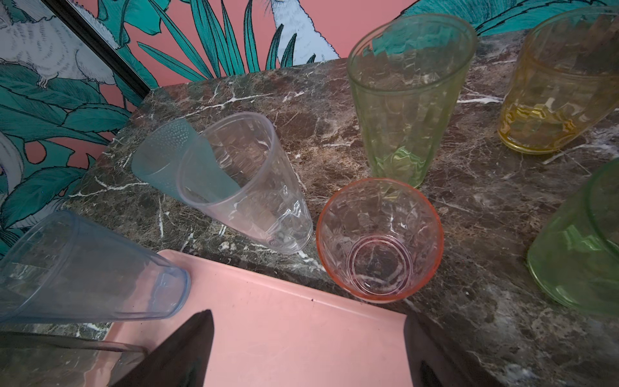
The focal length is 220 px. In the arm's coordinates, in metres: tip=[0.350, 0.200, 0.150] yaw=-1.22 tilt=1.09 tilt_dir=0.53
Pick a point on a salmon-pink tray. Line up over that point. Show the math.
Salmon-pink tray: pixel (297, 336)
Spot straight below the gripper: (350, 341)
Offset right in the picture ≈ -0.052 m
Offset up in the picture ≈ 0.004 m
Picture right, in the arm's axes = (cos(yaw), sin(yaw)) = (cos(-1.22), sin(-1.22)) = (0.344, -0.939)
Picture up, in the arm's axes = (-sin(yaw), cos(yaw)) = (0.939, 0.344)
Move = offset right × picture right + offset up × picture up = -0.052 × (0.344, -0.939) + 0.004 × (0.939, 0.344) = (-0.014, 0.050) m
Target = tip + move = (0.350, 0.200) + (-0.014, 0.050) = (0.336, 0.250) m
Length of the move = √((-0.014)² + 0.050²) = 0.052 m
Lined up before the move (within 0.02 m)? 0.052 ≥ 0.02, so no
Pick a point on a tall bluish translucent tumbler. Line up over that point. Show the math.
Tall bluish translucent tumbler: pixel (76, 274)
Spot straight below the gripper: (350, 341)
Offset right in the picture ≈ -0.187 m
Offset up in the picture ≈ 0.039 m
Picture right, in the arm's axes = (cos(yaw), sin(yaw)) = (cos(-1.22), sin(-1.22)) = (0.344, -0.939)
Picture up, in the arm's axes = (-sin(yaw), cos(yaw)) = (0.939, 0.344)
Move = offset right × picture right + offset up × picture up = -0.187 × (0.344, -0.939) + 0.039 × (0.939, 0.344) = (-0.028, 0.189) m
Target = tip + move = (0.350, 0.200) + (-0.028, 0.189) = (0.322, 0.389) m
Length of the move = √((-0.028)² + 0.189²) = 0.191 m
Lined up before the move (within 0.02 m)? 0.191 ≥ 0.02, so no
